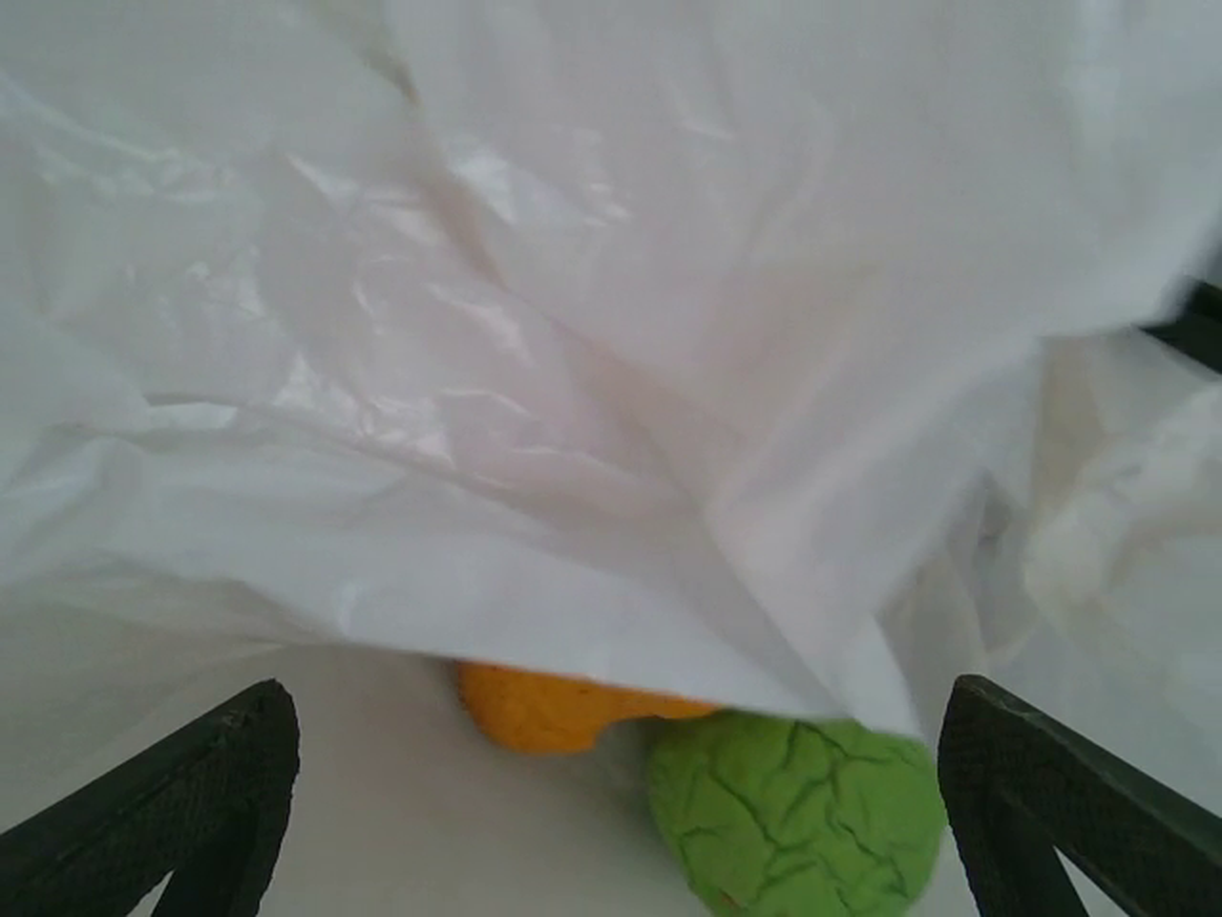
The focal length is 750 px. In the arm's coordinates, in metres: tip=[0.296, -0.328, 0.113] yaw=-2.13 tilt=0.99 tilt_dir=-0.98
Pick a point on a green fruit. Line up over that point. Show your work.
Green fruit: at (793, 812)
Where the gripper would land: (386, 743)
Error right in the picture ~ 0.075 m
Error up in the picture ~ -0.016 m
Picture right, in the arm's axes = (cos(yaw), sin(yaw)) = (cos(-2.13), sin(-2.13)) = (-0.531, -0.848)
Picture up, in the arm's axes = (-sin(yaw), cos(yaw)) = (0.848, -0.531)
Move = error right * picture right + error up * picture up = 0.075 * (-0.531, -0.848) + (-0.016) * (0.848, -0.531) = (-0.053, -0.055) m
Target = tip + move = (0.296, -0.328) + (-0.053, -0.055) = (0.243, -0.383) m
Length of the move = sqrt((-0.053)**2 + (-0.055)**2) = 0.076 m
Lined up before moving (within 0.02 m)? 0.076 >= 0.02, so no
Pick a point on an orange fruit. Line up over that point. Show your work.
Orange fruit: at (545, 705)
Where the gripper would land: (386, 743)
Error right in the picture ~ 0.028 m
Error up in the picture ~ 0.008 m
Picture right, in the arm's axes = (cos(yaw), sin(yaw)) = (cos(-2.13), sin(-2.13)) = (-0.531, -0.848)
Picture up, in the arm's axes = (-sin(yaw), cos(yaw)) = (0.848, -0.531)
Move = error right * picture right + error up * picture up = 0.028 * (-0.531, -0.848) + 0.008 * (0.848, -0.531) = (-0.008, -0.028) m
Target = tip + move = (0.296, -0.328) + (-0.008, -0.028) = (0.288, -0.356) m
Length of the move = sqrt((-0.008)**2 + (-0.028)**2) = 0.029 m
Lined up before moving (within 0.02 m)? 0.029 >= 0.02, so no
